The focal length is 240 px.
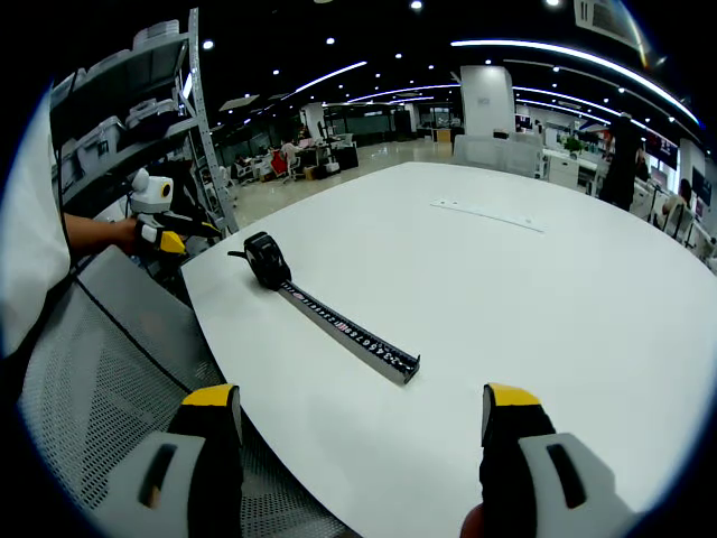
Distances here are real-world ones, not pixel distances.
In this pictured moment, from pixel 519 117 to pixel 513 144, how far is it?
523.7 cm

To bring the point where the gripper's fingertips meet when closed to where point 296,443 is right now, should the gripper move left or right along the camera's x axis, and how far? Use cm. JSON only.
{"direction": "left", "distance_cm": 6.5}

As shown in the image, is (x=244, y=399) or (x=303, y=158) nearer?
(x=244, y=399)

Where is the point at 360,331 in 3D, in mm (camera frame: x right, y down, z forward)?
(-4, 61, 264)

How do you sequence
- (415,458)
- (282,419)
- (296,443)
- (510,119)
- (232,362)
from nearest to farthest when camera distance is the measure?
(415,458), (296,443), (282,419), (232,362), (510,119)

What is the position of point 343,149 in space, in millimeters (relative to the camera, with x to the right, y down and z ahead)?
(-415, -2660, 4432)

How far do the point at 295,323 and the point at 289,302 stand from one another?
0.05m

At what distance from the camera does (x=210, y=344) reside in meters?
0.28

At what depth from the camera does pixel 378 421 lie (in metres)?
0.18

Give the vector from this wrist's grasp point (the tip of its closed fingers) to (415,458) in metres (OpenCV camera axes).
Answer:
(0.039, 0.088, 0.024)

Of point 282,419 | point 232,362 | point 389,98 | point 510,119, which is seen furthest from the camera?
point 389,98

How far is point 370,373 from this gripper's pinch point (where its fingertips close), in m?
0.11

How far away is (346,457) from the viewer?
15.9cm

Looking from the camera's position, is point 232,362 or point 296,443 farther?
point 232,362

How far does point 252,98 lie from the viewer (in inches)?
155.10

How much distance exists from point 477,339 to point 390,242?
0.843 feet

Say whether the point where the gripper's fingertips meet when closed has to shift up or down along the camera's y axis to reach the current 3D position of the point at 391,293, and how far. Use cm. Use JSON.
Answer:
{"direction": "up", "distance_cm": 4.0}

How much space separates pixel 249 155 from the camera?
5.11 m

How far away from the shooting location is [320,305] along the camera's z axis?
314 millimetres

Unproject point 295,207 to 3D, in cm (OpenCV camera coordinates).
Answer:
(-22.2, -22.5, 72.7)

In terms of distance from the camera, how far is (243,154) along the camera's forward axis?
5.05 m

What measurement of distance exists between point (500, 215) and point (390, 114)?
6440mm

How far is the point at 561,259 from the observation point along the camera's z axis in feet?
1.06

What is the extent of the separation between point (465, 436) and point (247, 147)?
686.4cm

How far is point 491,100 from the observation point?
3.68 meters

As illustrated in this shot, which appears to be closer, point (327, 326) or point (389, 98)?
point (327, 326)

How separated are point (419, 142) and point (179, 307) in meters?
6.34
